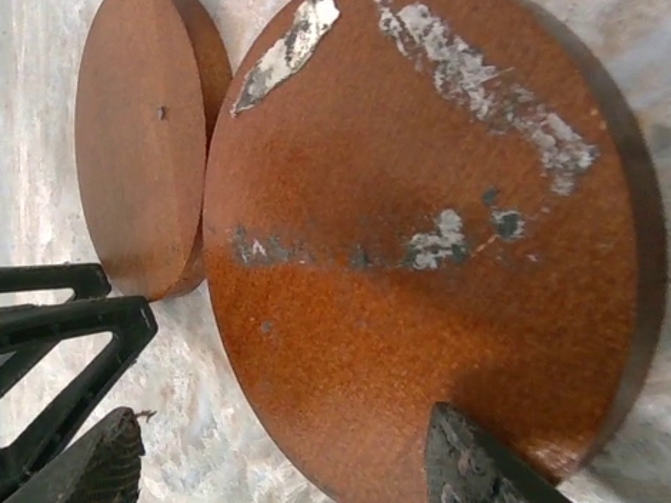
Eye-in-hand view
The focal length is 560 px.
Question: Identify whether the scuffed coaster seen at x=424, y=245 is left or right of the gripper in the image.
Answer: right

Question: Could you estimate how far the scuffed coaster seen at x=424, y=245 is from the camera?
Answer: 3.8 in

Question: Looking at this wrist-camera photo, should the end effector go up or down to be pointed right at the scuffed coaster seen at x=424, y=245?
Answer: up

